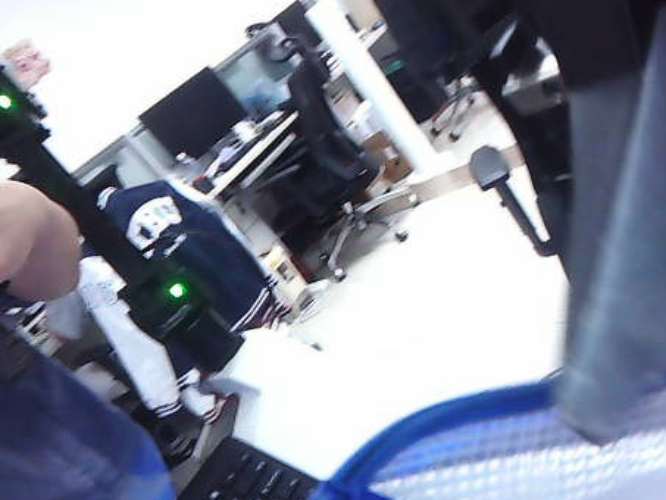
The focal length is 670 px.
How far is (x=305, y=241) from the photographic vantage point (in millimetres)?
3743

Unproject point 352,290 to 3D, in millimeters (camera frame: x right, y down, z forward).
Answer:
(94, 198, 3269)

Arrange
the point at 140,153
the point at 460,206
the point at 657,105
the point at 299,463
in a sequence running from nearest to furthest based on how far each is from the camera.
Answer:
the point at 657,105 → the point at 299,463 → the point at 460,206 → the point at 140,153

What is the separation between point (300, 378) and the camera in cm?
77.0

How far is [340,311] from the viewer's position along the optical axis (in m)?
3.14

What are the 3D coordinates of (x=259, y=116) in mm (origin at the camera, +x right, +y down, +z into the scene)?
(-418, -761, 3882)

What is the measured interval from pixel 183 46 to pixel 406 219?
157.4 centimetres

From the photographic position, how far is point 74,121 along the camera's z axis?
359.5 centimetres

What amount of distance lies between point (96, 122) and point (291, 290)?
1364 mm

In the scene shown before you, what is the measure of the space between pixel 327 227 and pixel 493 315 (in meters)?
1.67

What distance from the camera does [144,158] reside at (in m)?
3.65

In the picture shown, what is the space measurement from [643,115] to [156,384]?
263.0 centimetres

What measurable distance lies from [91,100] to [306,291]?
4.940ft

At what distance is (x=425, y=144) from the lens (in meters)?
3.69

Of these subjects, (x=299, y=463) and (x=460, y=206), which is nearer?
(x=299, y=463)

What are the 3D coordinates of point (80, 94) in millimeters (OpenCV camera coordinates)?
(-1304, -803, 3608)

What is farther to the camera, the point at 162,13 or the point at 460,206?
the point at 162,13

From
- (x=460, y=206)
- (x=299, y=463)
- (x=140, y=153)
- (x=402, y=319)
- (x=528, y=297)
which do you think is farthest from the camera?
(x=140, y=153)

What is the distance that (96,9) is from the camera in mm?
3648

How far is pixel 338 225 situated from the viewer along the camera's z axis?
377.0cm

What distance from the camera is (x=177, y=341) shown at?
0.80 metres

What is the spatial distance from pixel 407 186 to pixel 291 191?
63.6 cm

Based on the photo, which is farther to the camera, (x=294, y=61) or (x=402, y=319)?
(x=294, y=61)
